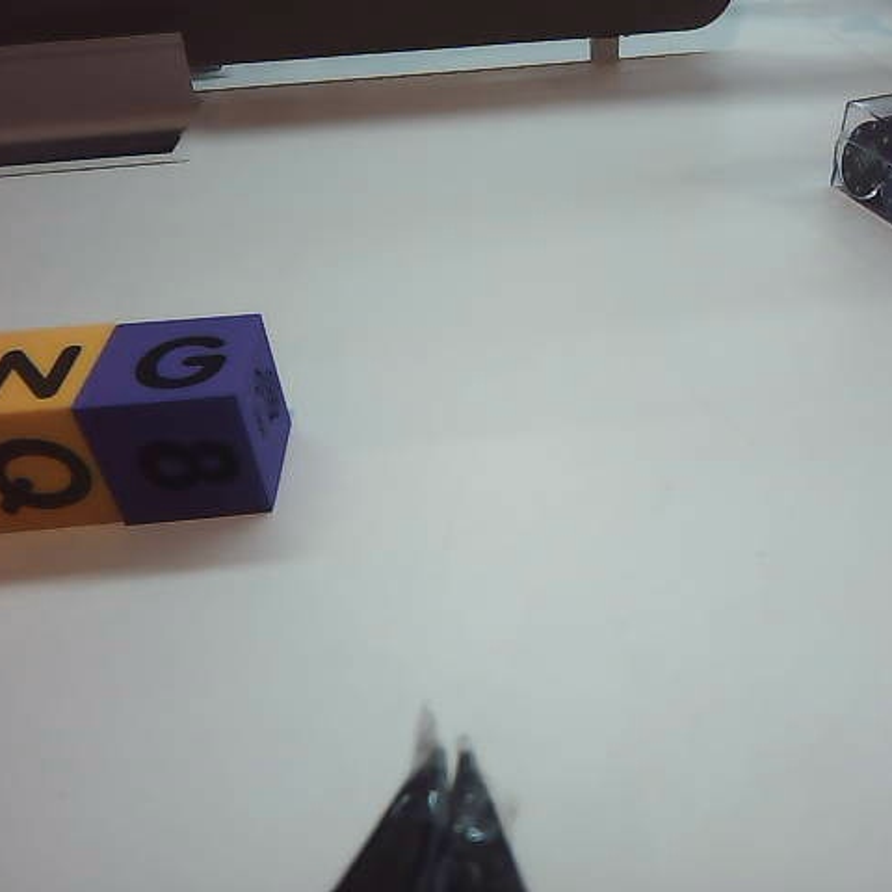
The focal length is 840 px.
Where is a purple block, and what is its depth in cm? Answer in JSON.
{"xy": [179, 407], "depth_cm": 26.7}
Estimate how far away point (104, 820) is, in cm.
21.1
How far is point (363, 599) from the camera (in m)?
0.264
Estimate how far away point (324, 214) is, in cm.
49.0
